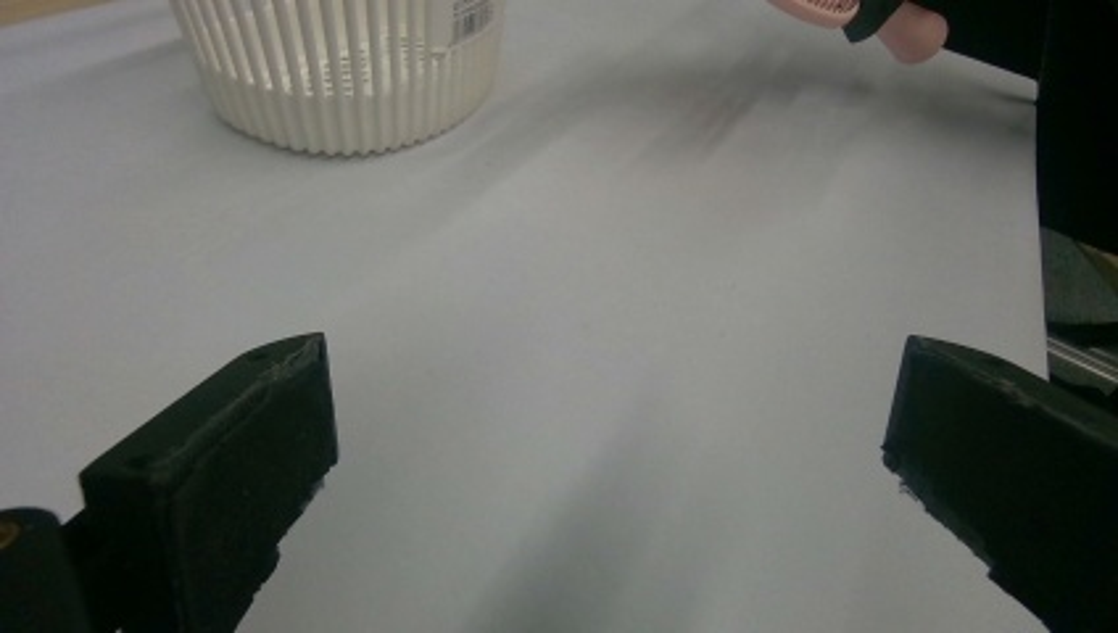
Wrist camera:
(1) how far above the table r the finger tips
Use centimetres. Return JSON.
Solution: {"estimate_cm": 7.5}
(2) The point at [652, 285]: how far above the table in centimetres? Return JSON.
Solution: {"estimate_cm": 0.0}
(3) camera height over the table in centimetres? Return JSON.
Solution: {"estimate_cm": 16.3}
